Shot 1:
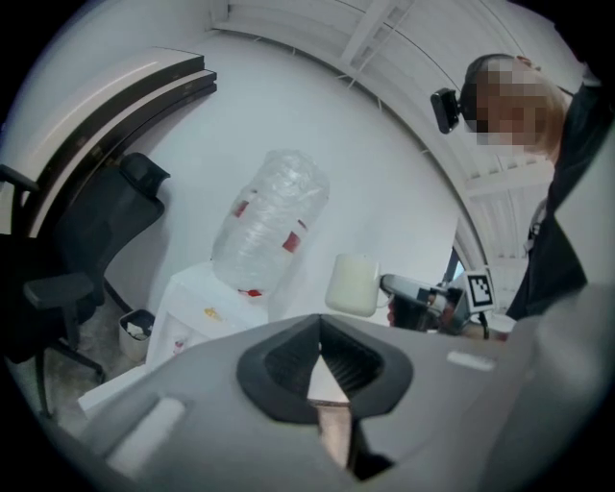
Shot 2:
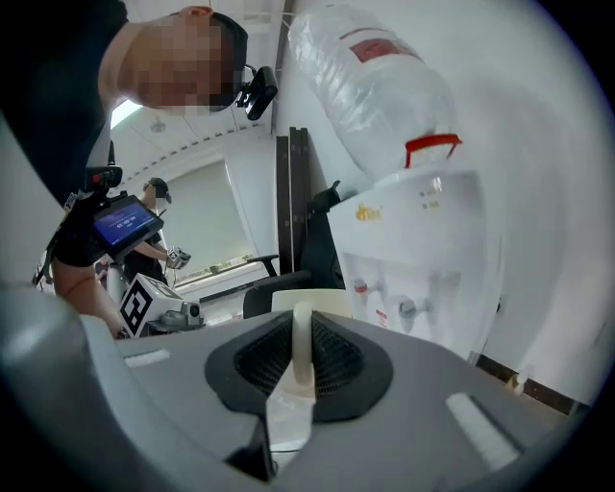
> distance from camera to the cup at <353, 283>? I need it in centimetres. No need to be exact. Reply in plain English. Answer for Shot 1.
The z-distance from the camera to the cup at <353, 283> is 20 centimetres.
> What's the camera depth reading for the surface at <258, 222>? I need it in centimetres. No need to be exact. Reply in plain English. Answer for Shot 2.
The camera sees the surface at <258, 222> at a depth of 238 centimetres.
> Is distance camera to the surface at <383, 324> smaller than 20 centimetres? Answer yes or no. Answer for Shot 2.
No
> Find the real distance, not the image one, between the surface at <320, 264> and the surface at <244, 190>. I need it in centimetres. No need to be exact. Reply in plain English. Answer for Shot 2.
In the real scene, the surface at <320, 264> and the surface at <244, 190> are separated by 208 centimetres, point to point.
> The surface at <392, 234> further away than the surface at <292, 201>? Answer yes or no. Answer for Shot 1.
Yes
